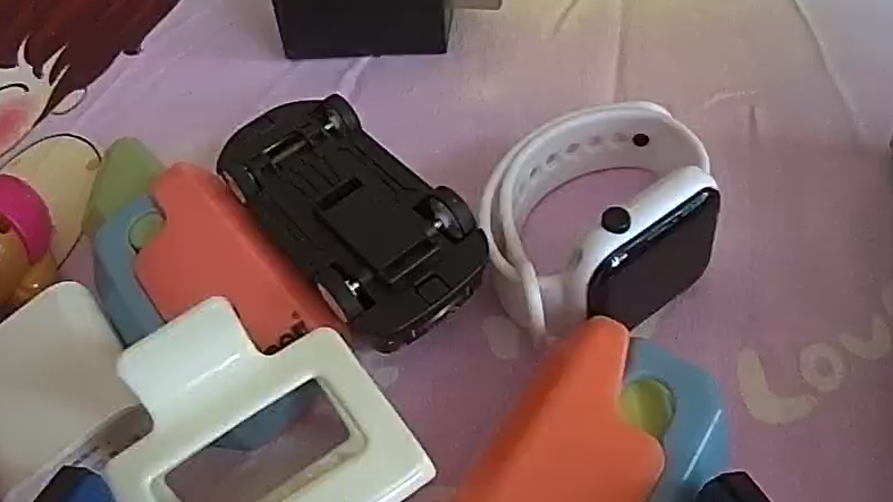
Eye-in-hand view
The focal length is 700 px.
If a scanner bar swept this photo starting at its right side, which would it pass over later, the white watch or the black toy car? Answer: the black toy car
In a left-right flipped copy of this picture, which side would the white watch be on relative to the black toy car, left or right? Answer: left
